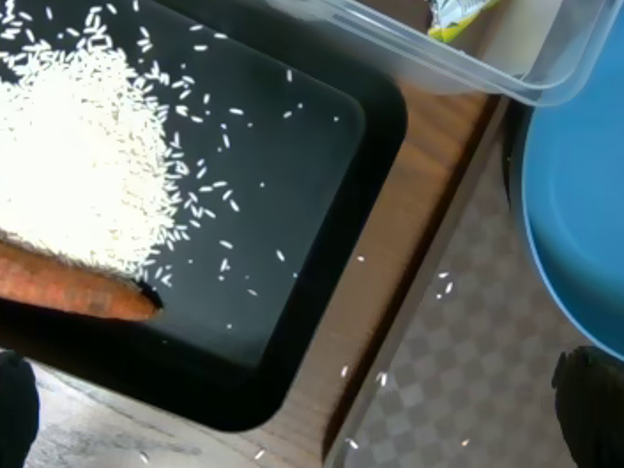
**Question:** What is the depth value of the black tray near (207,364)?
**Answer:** About 30.4 cm

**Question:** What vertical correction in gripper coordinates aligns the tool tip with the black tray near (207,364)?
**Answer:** 15.0 cm down

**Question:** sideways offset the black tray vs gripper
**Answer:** 4.4 cm left

